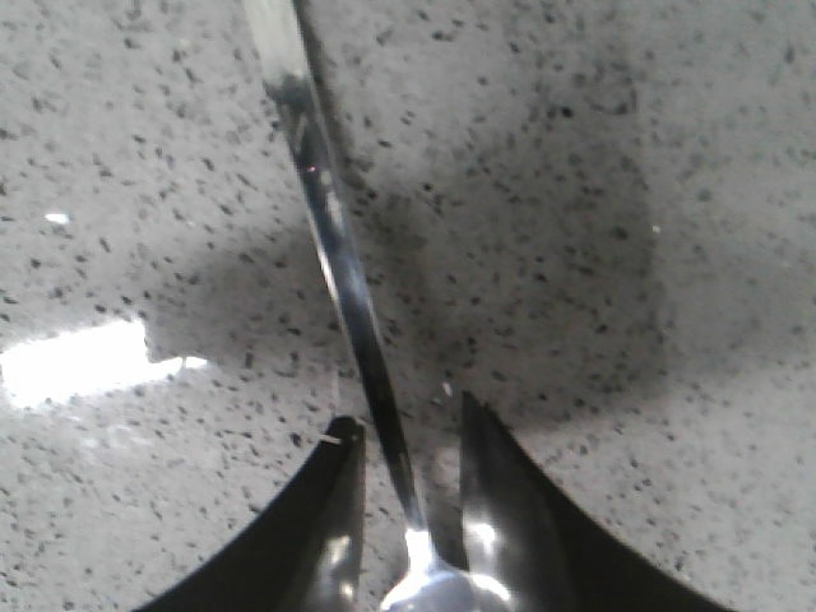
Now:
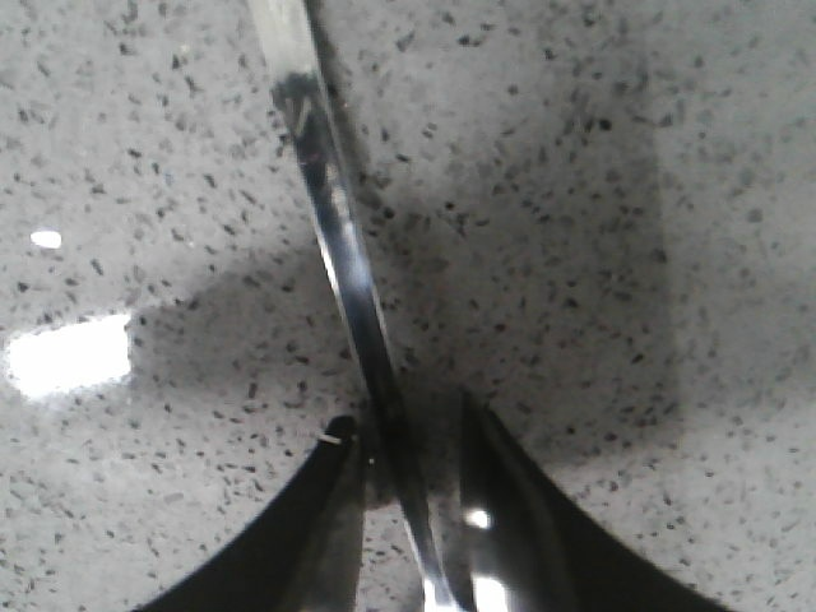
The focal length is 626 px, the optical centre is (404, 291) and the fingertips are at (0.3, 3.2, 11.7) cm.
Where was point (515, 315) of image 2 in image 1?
[489, 289]
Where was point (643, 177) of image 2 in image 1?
[602, 161]
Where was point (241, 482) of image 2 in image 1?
[239, 448]
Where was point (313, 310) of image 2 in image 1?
[303, 285]
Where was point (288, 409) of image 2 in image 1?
[282, 378]
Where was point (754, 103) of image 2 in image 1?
[700, 93]
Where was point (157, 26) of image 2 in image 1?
[159, 22]
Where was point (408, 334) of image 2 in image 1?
[392, 307]
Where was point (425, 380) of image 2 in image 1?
[407, 350]
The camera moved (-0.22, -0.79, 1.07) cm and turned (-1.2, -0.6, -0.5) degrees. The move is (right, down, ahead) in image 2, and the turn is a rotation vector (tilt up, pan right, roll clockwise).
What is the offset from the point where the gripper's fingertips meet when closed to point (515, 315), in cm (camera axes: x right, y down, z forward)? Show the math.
Match in image 1: (489, 289)
Lens distortion: small
Without the rotation = (489, 289) rotated by (1.2, 0.6, 0.5) degrees = (496, 277)
Shift in y = 277 − 315 = -38 px
Pixels from centre = 277 − 291 = -14 px
Depth = (focal length × move down − pixels from centre × move ahead) / shift = (626 × (-0.79) − (-14) × 1.07) / (-38) = (-494.54 − (-14.98)) / (-38) = -479.56 / (-38) = 12.6 cm
Right of the camera = (x − centre x) × depth / focal length = (515 − 404) × 12.6 / 626 = 2.2 cm
Down from the camera = (y − centre y) × depth / focal length = (315 − 291) × 12.6 / 626 = 0.5 cm
From the fingertips = (right, down, depth) − fingertips = (2.2, 0.5, 12.6) − (0.3, 3.2, 11.7) = (1.9, -2.7, 0.9) cm
Between the fingers? no
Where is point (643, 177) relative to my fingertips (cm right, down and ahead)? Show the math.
Match in image 1: (602, 161)
Lens distortion: small
Without the rotation = (602, 161) rotated by (1.2, 0.6, 0.5) degrees = (611, 149)
Shift in x = 611 − 643 = -32 px
Pixels from centre = 611 − 404 = 207 px
Depth = (focal length × move right − pixels from centre × move ahead) / shift = (626 × (-0.22) − 207 × 1.07) / (-32) = (-137.72 − 221.49) / (-32) = -359.21 / (-32) = 11.2 cm
Right of the camera = (x − centre x) × depth / focal length = (643 − 404) × 11.2 / 626 = 4.3 cm
Down from the camera = (y − centre y) × depth / focal length = (177 − 291) × 11.2 / 626 = -2.0 cm
From the fingertips = (right, down, depth) − fingertips = (4.3, -2.0, 11.2) − (0.3, 3.2, 11.7) = (4.0, -5.2, -0.5) cm
Between the fingers? no
